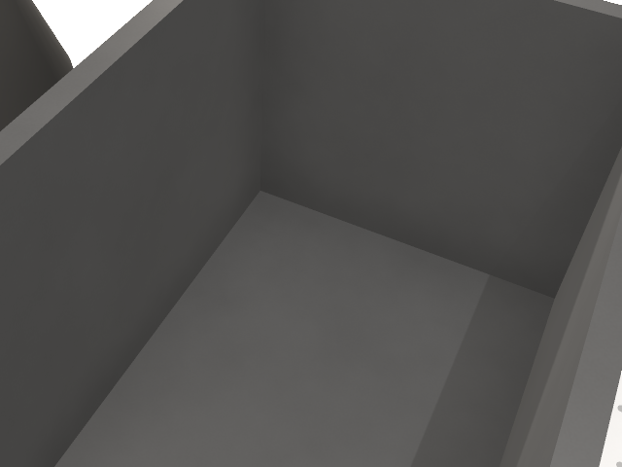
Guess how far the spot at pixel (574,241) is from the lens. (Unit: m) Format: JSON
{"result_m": 0.422}

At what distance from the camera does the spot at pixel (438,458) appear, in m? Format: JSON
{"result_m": 0.381}

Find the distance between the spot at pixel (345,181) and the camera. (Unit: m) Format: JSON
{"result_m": 0.462}

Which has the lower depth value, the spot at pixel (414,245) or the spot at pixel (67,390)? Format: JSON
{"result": "spot at pixel (67,390)"}

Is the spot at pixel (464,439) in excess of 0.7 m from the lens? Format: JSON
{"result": false}

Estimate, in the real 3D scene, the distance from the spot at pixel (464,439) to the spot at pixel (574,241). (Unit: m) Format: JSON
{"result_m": 0.115}

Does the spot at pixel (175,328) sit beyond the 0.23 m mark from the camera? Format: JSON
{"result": true}

